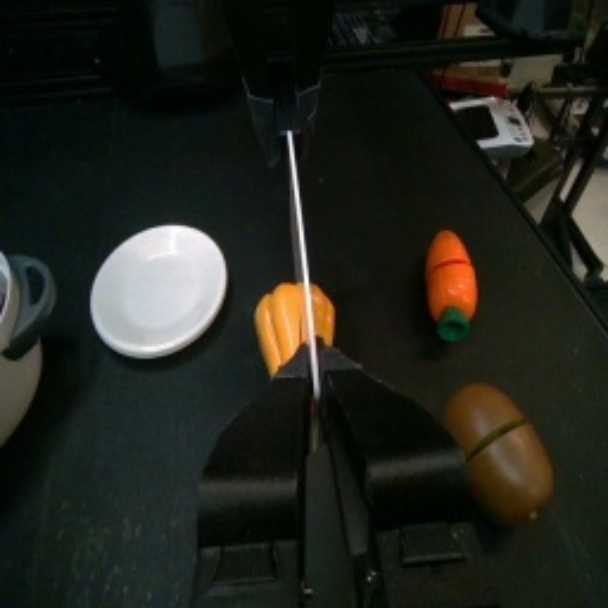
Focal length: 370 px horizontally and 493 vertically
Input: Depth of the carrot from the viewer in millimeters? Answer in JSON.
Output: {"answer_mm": 288}
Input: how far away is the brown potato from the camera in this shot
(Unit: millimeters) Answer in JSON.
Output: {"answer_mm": 210}
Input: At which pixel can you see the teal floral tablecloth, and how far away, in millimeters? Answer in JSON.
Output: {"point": null, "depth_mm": null}
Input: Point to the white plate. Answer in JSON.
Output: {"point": [162, 286]}
